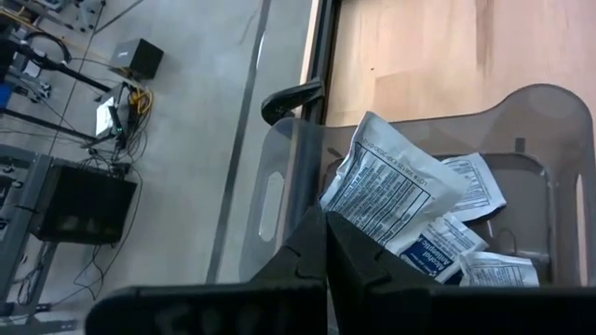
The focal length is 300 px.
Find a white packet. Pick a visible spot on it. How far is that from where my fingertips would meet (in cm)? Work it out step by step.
Where the fingertips would meet: pixel (328, 223), depth ≈ 11.0 cm
White packet: pixel (394, 190), depth ≈ 10.1 cm
Forward = object depth − fingertip depth = 10.1 − 11.0 = -0.9 cm
Right of the fingertips ≈ 2.1 cm
Down from the fingertips ≈ -1.2 cm
Distance = √(forward² + right² + down²) = √((-0.9)² + 2.1² + (-1.2)²) = 2.6 cm
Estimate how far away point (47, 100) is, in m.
3.852
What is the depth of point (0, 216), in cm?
200.6
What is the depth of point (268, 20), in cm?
201.7
